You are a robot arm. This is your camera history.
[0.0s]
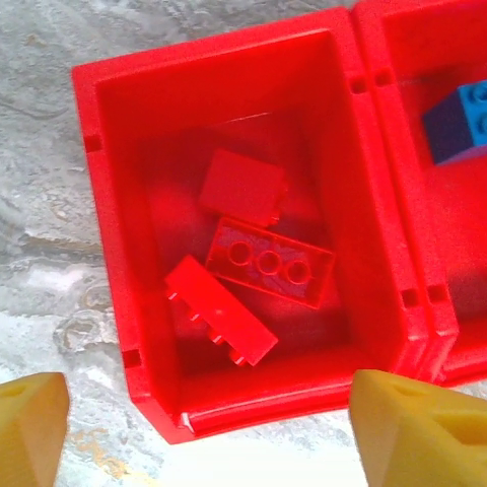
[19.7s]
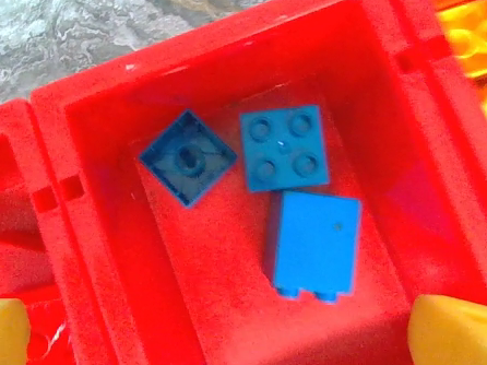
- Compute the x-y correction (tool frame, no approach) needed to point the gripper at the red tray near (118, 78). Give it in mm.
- Left 31 mm, up 36 mm.
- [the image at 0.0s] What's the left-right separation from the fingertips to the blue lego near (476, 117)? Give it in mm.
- Right 133 mm.
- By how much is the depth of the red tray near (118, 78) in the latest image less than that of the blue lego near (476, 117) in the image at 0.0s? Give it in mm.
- 58 mm.
